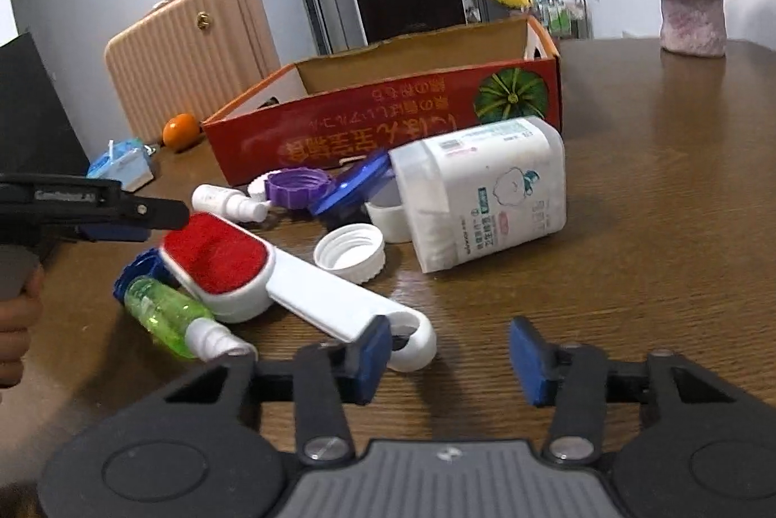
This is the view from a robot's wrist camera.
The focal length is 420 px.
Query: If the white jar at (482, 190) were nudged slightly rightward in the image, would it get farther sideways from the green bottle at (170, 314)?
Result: yes
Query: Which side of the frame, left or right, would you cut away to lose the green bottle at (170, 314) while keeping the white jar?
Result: left
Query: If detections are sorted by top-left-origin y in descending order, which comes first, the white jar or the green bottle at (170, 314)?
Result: the green bottle
